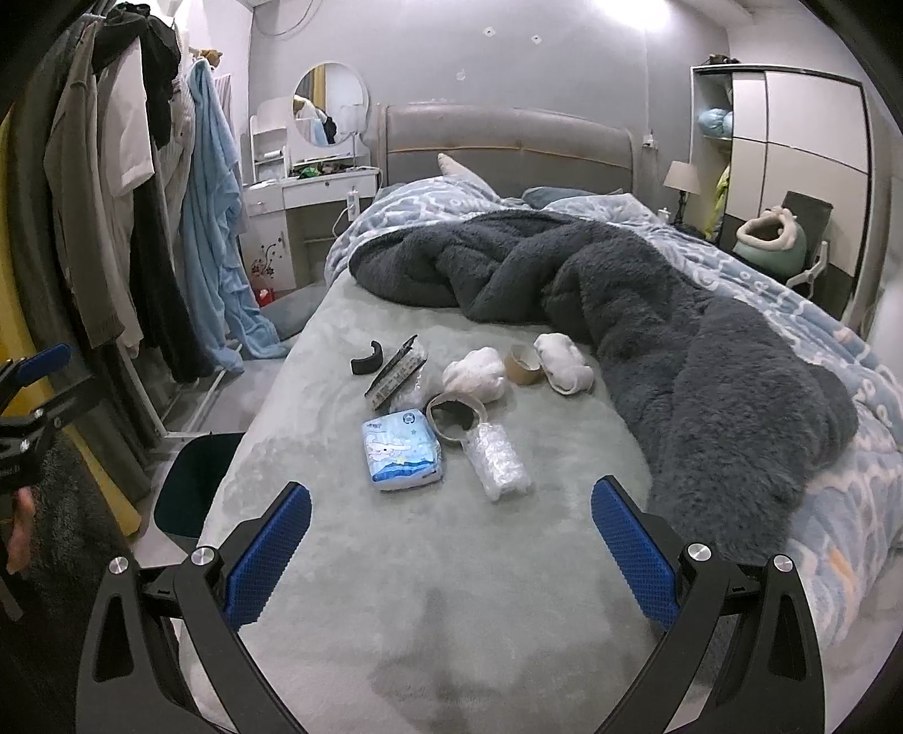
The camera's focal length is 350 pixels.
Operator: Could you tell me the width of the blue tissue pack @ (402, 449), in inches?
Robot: About 2.4 in.
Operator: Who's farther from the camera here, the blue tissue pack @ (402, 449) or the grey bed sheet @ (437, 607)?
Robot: The blue tissue pack.
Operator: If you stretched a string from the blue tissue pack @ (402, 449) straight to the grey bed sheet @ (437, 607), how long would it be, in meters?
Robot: About 0.131 m.
